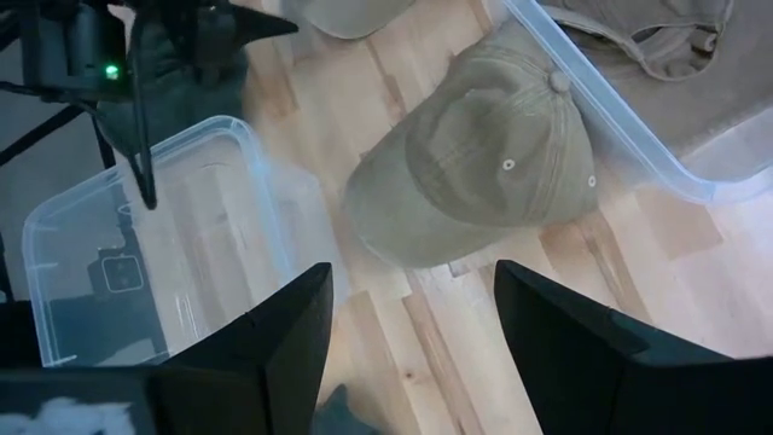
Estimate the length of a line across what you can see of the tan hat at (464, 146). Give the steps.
Physical size ≈ 21.1 cm
Opposite edges: (347, 187), (576, 108)
Size in pixels = √((576 - 347)² + (187 - 108)²) = 242 px
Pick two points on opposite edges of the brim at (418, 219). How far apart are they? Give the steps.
Physical size ≈ 13.0 cm
Opposite edges: (361, 163), (459, 258)
Size in pixels = √((459 - 361)² + (258 - 163)²) = 136 px
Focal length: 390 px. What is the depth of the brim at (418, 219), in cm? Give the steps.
Distance from the camera = focal length · physical size / size in pixels = 390 · 13.0 / 136 = 37.3 cm
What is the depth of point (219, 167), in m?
0.471
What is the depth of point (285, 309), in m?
0.076
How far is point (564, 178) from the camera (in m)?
0.287
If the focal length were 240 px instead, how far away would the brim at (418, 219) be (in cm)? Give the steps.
Distance from the camera = focal length · physical size / size in pixels = 240 · 13.0 / 136 = 22.9 cm
